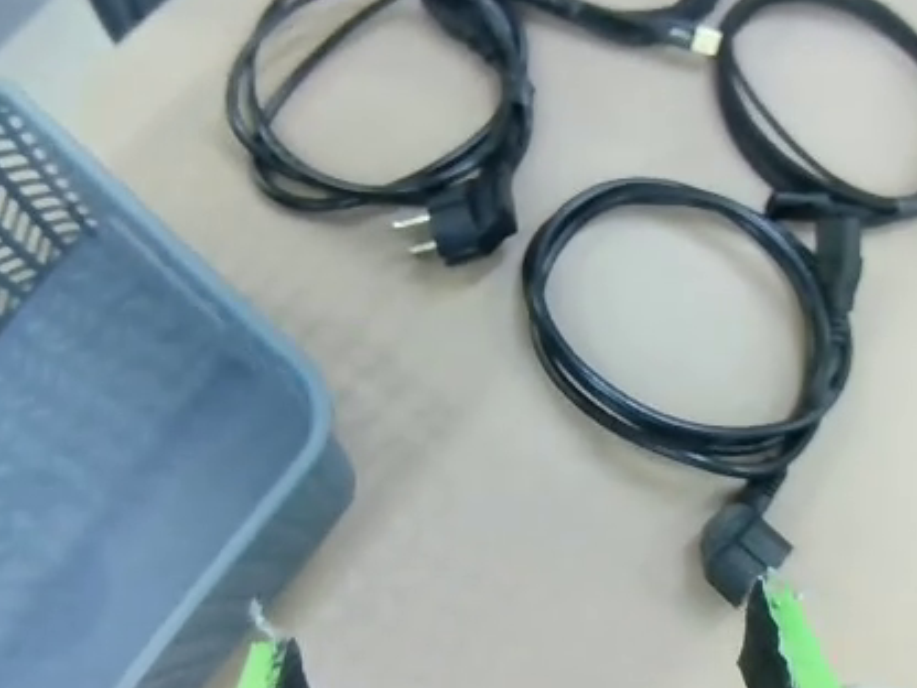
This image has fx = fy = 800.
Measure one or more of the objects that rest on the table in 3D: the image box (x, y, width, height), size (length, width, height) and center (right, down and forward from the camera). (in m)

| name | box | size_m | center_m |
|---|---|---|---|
| coiled black cable | [522, 179, 329, 319] | [0.159, 0.131, 0.017] | [0.106, -0.013, 0.361] |

